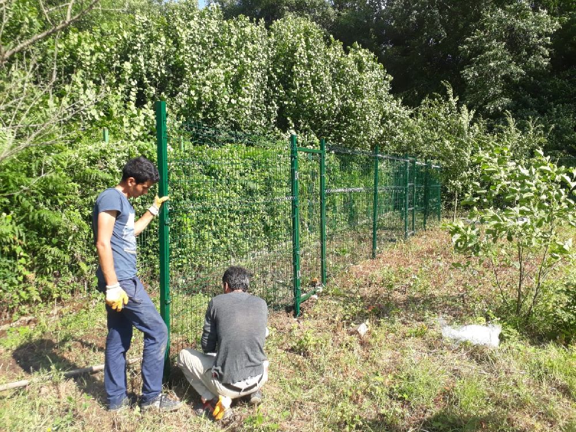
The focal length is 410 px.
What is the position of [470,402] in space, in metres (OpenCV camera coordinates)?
(1.37, 1.40, 3.06)

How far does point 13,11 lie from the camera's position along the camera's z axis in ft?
25.6

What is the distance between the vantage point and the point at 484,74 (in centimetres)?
1748

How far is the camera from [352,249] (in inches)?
272

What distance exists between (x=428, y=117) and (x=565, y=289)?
10655mm

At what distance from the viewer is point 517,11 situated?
687 inches

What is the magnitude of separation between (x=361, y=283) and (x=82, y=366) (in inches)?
150

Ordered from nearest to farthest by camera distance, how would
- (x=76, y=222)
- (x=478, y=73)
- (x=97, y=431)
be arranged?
(x=97, y=431)
(x=76, y=222)
(x=478, y=73)

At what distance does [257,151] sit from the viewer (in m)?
4.34

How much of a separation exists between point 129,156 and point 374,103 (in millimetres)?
9408

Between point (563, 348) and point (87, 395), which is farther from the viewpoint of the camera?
point (563, 348)

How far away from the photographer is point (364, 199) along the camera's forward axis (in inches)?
280

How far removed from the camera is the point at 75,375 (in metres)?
3.39

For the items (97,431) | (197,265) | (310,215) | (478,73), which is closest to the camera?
(97,431)

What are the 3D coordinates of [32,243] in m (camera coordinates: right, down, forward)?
(-2.73, 0.30, 4.36)

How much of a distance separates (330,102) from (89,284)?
919 centimetres

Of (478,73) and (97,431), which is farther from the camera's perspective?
(478,73)

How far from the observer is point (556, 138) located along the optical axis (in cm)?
1664

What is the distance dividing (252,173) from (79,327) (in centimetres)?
246

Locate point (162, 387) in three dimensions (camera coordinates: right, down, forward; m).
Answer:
(-0.96, 1.32, 3.12)

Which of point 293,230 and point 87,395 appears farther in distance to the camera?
point 293,230

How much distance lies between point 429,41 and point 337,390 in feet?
74.0

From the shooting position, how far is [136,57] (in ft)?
34.3
